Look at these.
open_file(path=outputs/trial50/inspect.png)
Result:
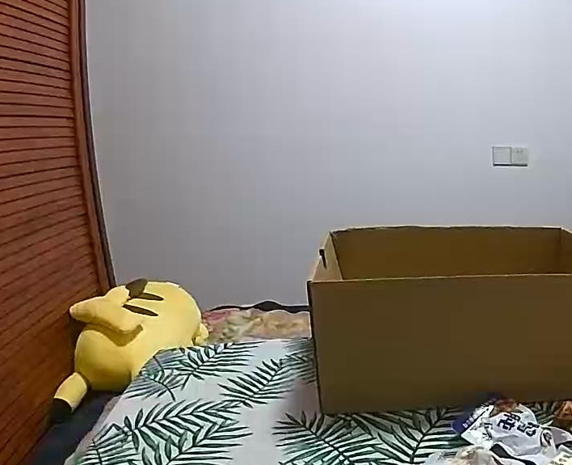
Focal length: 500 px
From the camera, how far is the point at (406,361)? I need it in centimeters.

39.3 centimeters

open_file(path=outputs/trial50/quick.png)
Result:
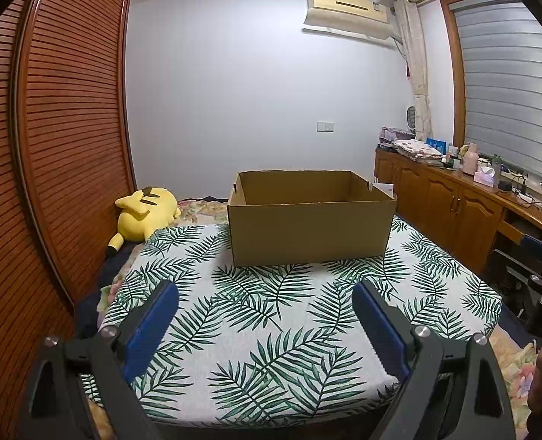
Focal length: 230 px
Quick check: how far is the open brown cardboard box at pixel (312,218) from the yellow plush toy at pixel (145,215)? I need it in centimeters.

82.1 centimeters

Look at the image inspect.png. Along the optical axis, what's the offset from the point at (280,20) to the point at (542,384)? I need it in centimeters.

-168.5 centimeters

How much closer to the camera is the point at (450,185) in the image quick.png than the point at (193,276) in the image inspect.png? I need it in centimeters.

105.7 centimeters

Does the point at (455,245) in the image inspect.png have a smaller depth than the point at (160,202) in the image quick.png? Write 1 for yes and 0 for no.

1

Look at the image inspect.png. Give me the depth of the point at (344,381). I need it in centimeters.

40.5 centimeters

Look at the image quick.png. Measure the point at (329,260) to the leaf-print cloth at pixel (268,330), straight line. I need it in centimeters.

19.6 centimeters

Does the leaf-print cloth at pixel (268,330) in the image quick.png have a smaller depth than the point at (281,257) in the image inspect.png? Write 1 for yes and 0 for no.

1

